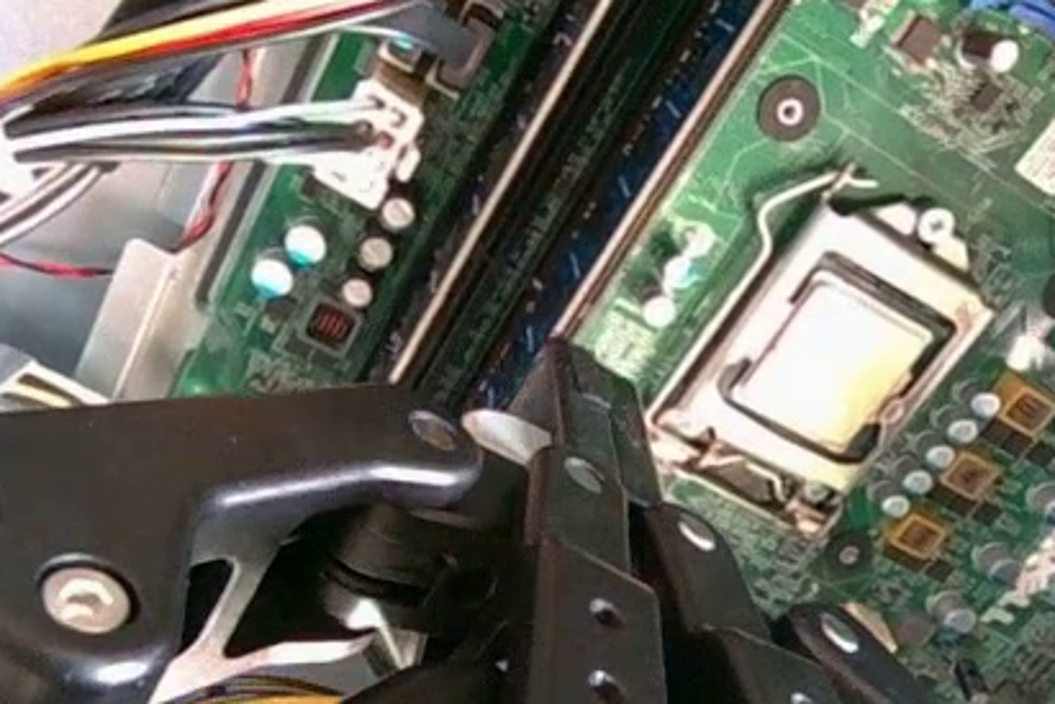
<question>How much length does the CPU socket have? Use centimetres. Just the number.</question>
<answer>7.1</answer>
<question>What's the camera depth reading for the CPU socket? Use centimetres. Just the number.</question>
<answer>21.2</answer>
